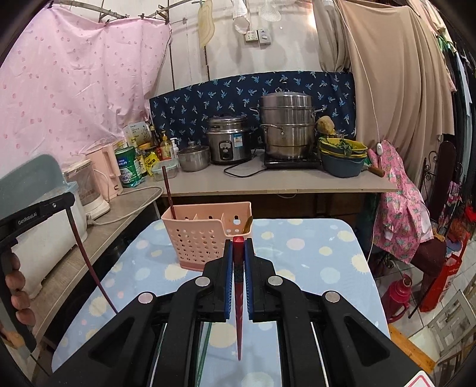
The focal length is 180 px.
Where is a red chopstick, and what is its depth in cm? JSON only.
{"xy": [169, 195], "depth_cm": 40.8}
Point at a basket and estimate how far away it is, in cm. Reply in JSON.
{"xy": [199, 233], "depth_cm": 36.0}
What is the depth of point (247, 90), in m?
1.03
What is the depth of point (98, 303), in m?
0.30
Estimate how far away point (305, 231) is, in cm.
49.5
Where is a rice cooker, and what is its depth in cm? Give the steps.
Pixel: (227, 133)
Edge pixels: (208, 140), (250, 138)
Span in the image = √((250 − 208)² + (140 − 138)²) = 42 px
Actual span ≈ 23.0 cm
Depth = focal length × actual span / span in the image = 180 × 23.0 / 42 = 98.6 cm
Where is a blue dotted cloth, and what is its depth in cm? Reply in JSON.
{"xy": [319, 254], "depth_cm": 40.8}
